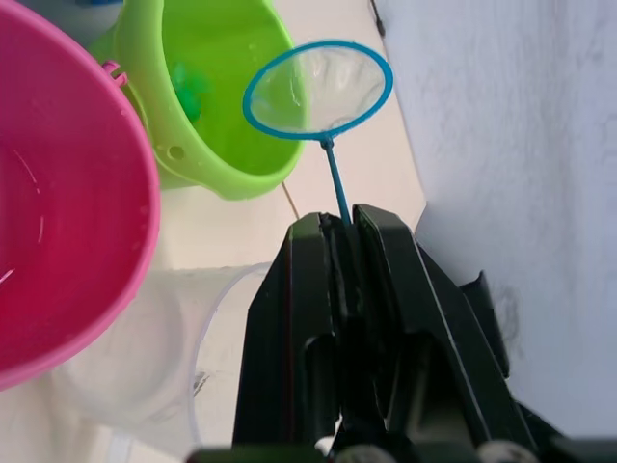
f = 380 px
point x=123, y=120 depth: 138 millimeters
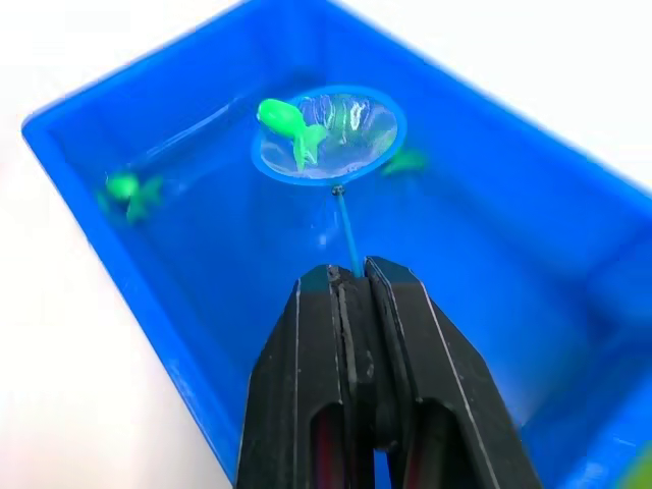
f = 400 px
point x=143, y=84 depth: 221 millimeters
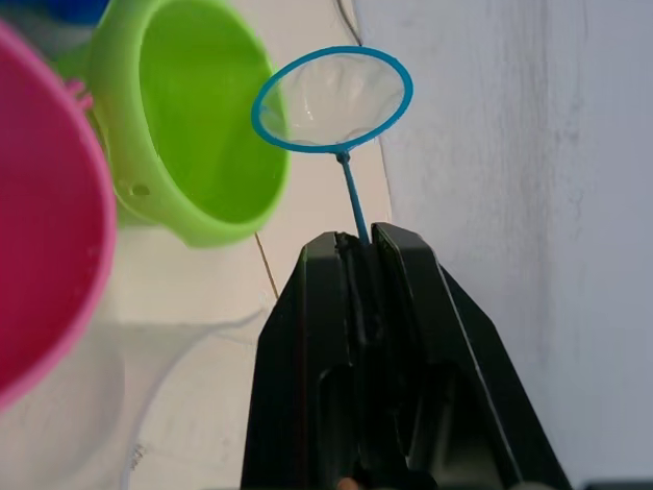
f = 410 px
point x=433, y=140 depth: 608 millimeters
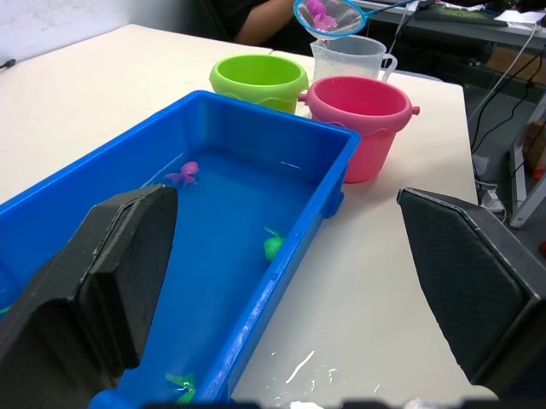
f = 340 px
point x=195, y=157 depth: 374 millimeters
